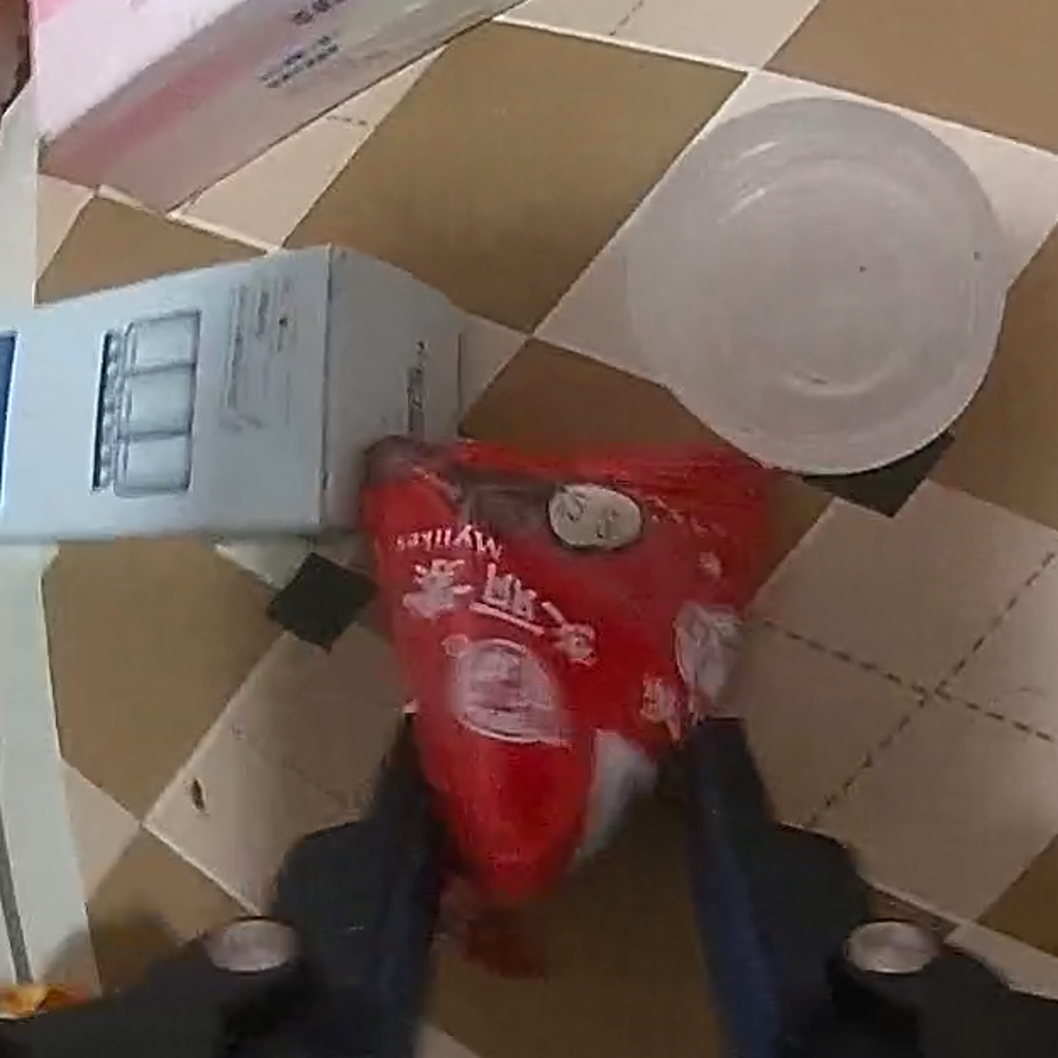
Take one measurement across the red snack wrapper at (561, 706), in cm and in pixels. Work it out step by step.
True span ≈ 4.6 cm
Endpoints: (557, 888), (567, 452)
Apparent span = √((567 - 557)² + (888 - 452)²) = 436 px
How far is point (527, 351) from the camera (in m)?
0.140
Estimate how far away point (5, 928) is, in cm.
15.7
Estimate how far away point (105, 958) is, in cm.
14.8
